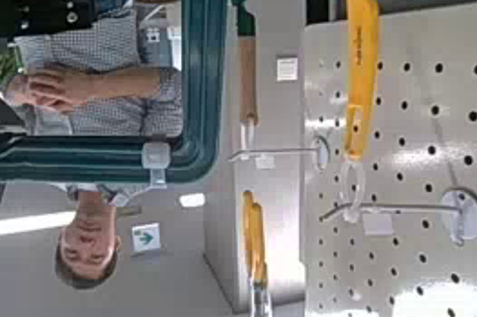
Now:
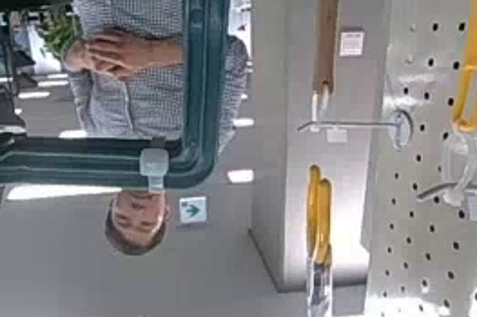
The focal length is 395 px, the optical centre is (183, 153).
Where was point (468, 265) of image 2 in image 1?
[382, 272]
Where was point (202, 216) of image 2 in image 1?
[156, 243]
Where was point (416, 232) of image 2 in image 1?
[340, 246]
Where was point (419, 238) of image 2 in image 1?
[343, 251]
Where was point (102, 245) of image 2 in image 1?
[54, 280]
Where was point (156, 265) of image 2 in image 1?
[112, 298]
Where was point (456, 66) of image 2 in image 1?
hidden
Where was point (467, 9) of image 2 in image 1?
hidden
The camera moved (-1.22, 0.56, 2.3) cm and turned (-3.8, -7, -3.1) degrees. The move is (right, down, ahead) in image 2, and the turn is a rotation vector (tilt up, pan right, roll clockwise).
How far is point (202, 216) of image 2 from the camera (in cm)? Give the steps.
Same point in image 1: (156, 243)
Lens distortion: small
Without the rotation = (156, 243) rotated by (3.8, 7, 3.1) degrees = (200, 215)
Shift in x = 200 - 202 = -2 px, too small to triangulate
Depth by eye ≈ 345.3 cm
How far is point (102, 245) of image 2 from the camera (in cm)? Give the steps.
Same point in image 1: (54, 280)
Lens distortion: small
Without the rotation = (54, 280) rotated by (3.8, 7, 3.1) degrees = (102, 243)
Shift in y = 243 - 245 = -2 px, too small to triangulate
Depth by eye ≈ 312.0 cm
